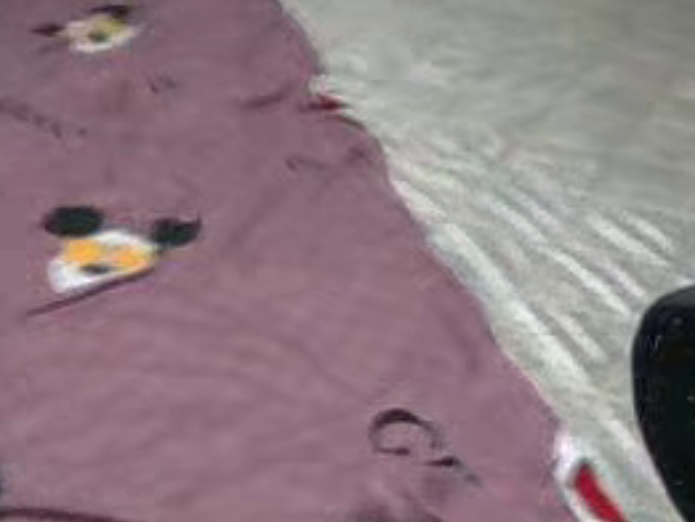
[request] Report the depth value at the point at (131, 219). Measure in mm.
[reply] The point at (131, 219) lies at roughly 907 mm from the camera.
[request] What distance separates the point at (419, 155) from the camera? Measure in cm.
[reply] The camera sees the point at (419, 155) at a depth of 107.1 cm.
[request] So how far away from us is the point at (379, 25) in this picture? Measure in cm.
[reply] The point at (379, 25) appears at a camera distance of 138.3 cm.
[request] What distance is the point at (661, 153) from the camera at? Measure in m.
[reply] In camera coordinates, the point at (661, 153) has a depth of 1.101 m.
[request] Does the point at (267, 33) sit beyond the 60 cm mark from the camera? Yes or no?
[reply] yes
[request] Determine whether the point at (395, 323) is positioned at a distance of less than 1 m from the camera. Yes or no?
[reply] yes
